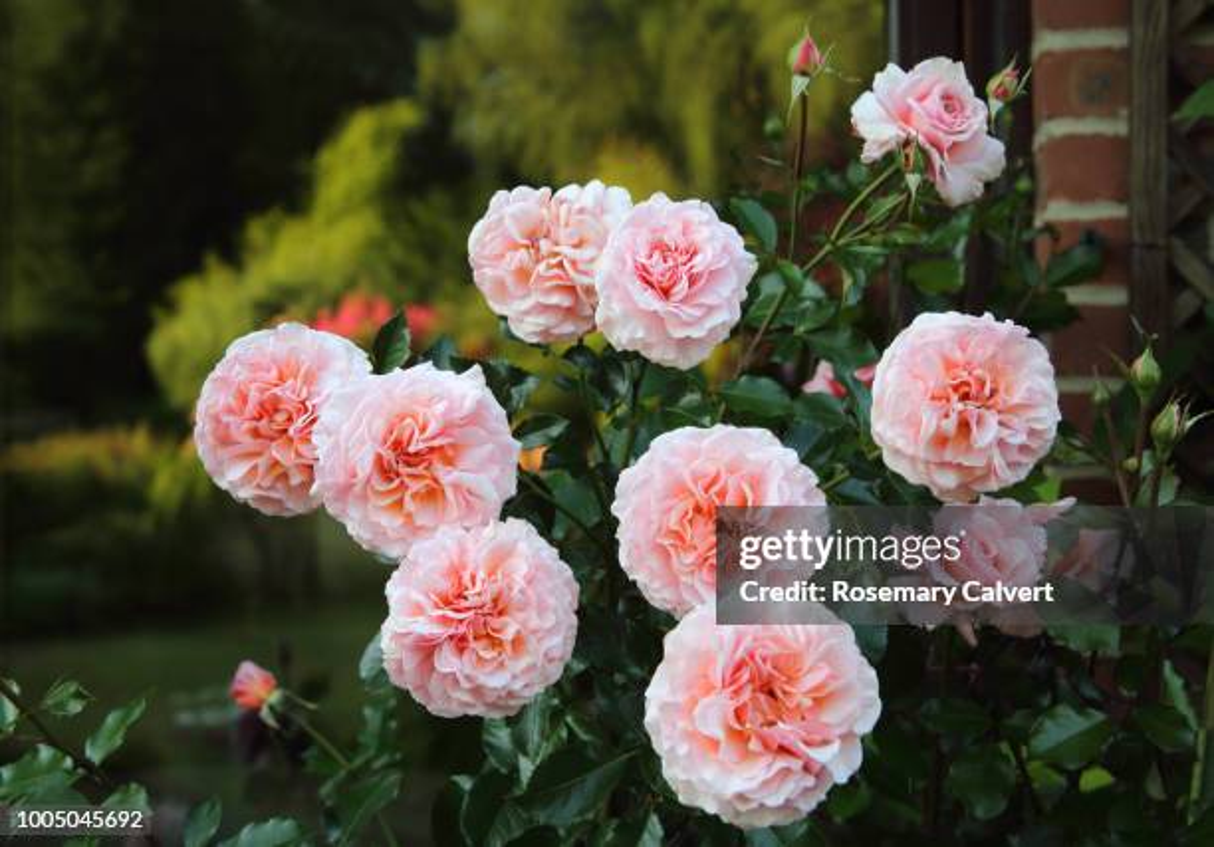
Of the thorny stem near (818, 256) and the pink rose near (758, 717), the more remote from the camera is the thorny stem.
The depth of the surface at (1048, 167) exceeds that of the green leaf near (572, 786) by 0.469 meters.
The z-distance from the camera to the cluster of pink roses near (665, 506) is 0.876 meters.
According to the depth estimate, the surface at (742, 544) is 0.874 meters from the camera.
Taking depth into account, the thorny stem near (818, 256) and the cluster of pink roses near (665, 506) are 0.202 meters apart.
